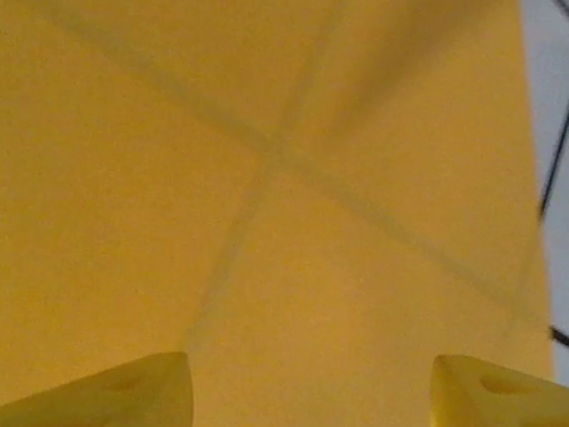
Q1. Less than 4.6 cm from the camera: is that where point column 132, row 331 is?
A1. no

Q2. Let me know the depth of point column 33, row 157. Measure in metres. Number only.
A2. 0.101

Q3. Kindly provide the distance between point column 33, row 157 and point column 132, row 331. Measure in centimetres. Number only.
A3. 3.7

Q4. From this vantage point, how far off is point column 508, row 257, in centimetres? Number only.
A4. 17.7

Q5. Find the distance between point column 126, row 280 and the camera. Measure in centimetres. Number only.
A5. 11.2

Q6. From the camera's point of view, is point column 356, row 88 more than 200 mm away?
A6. no

